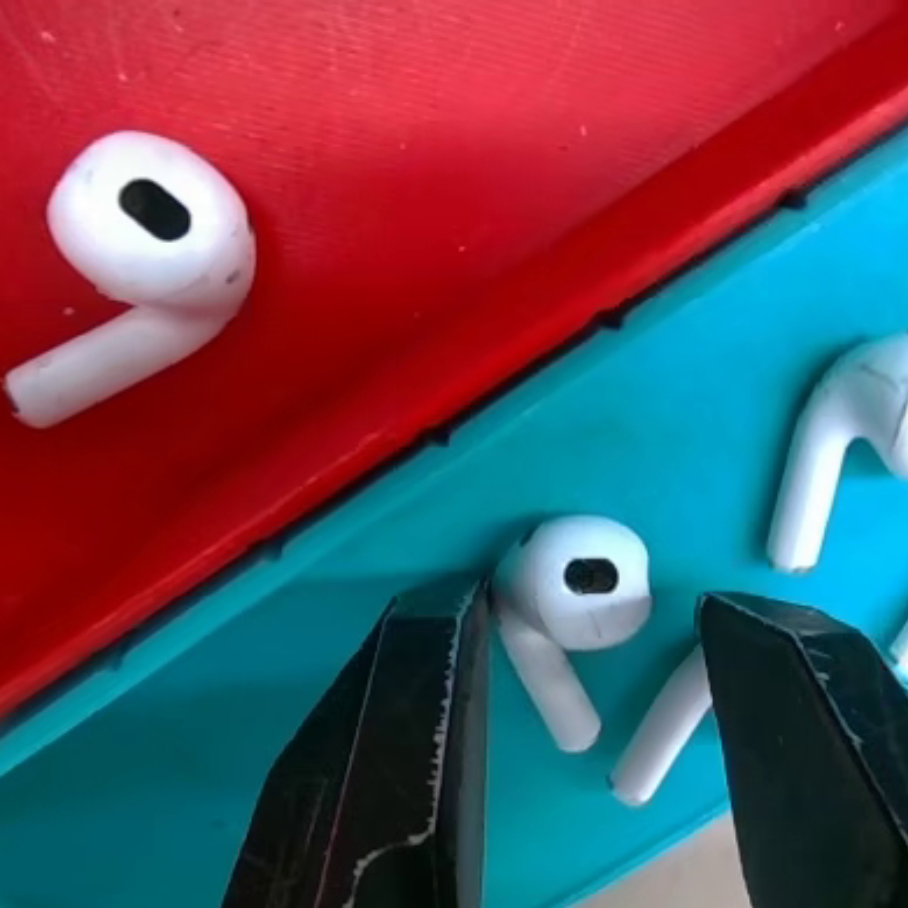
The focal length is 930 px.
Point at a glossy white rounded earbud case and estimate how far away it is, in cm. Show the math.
Pixel: (150, 222)
Endpoints: (112, 395), (175, 142)
Size in the image = √((175 − 112)² + (395 − 142)²) = 261 px
True size ≈ 2.4 cm
Depth = focal length × true size ÷ size in the image = 930 × 2.4 ÷ 261 = 8.6 cm
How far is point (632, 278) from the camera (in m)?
0.07
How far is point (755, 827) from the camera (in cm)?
8.3
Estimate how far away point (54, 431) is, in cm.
9.2
